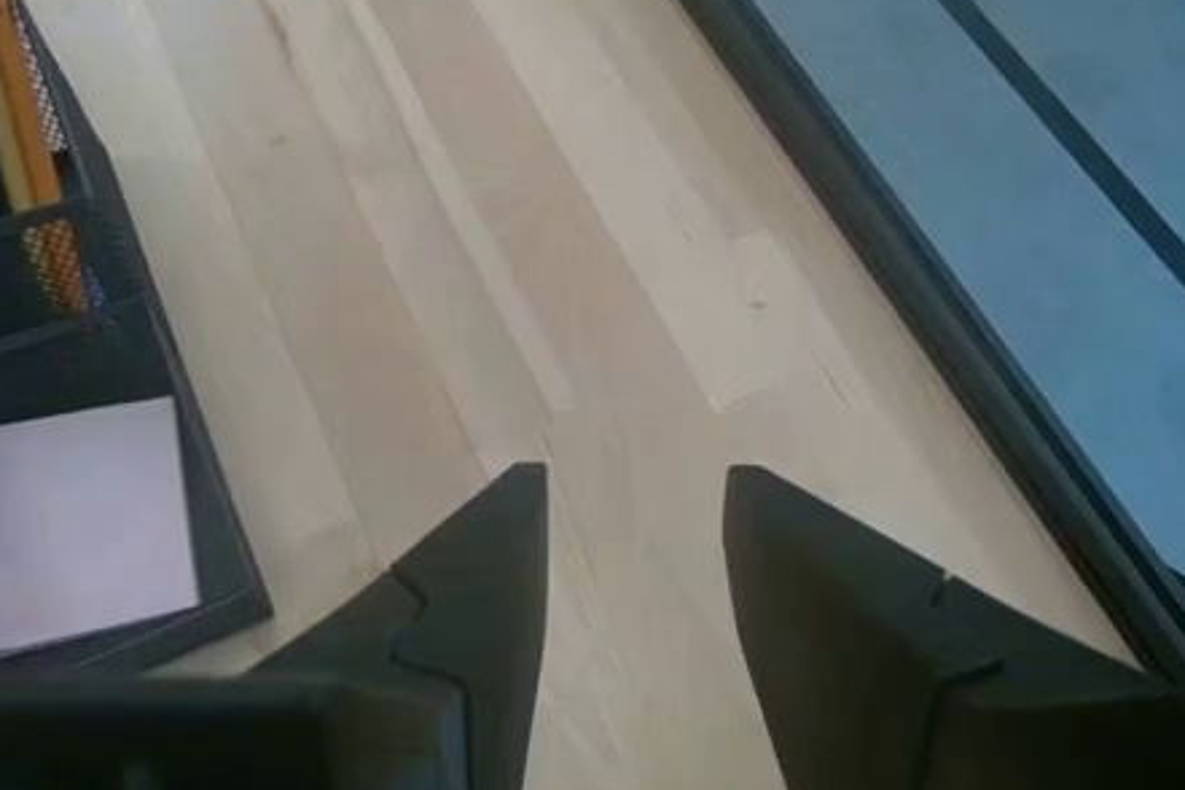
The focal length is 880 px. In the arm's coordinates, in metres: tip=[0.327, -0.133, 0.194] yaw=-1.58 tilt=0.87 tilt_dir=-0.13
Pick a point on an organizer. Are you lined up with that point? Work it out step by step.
Organizer: at (44, 358)
Spot straight below the gripper: (504, 728)
Error right in the image ≈ -0.151 m
Error up in the image ≈ 0.101 m
Image right, in the arm's axes = (cos(yaw), sin(yaw)) = (cos(-1.58), sin(-1.58)) = (-0.009, -1.000)
Image up, in the arm's axes = (-sin(yaw), cos(yaw)) = (1.000, -0.009)
Move = error right × image right + error up × image up = -0.151 × (-0.009, -1.000) + 0.101 × (1.000, -0.009) = (0.102, 0.150) m
Goal = tip + move = (0.327, -0.133) + (0.102, 0.150) = (0.429, 0.017) m
Length of the move = √(0.102² + 0.150²) = 0.181 m
Lined up (within 0.02 m)? 0.181 ≥ 0.02, so no
